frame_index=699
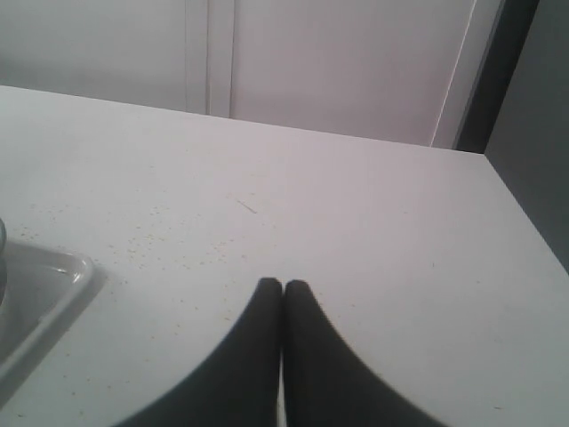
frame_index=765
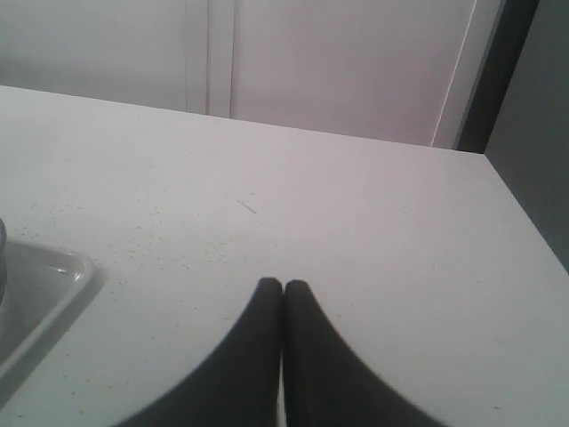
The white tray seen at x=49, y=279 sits 14.7 inches from the camera.
